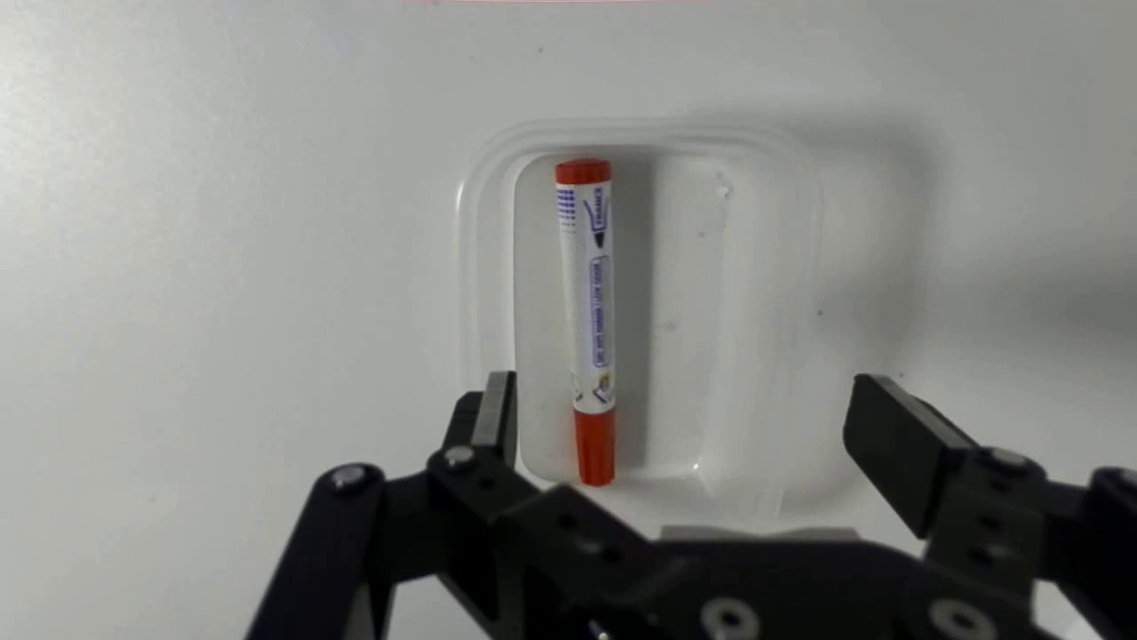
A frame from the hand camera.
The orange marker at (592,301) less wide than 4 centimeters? yes
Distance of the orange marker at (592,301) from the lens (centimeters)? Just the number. 24.4
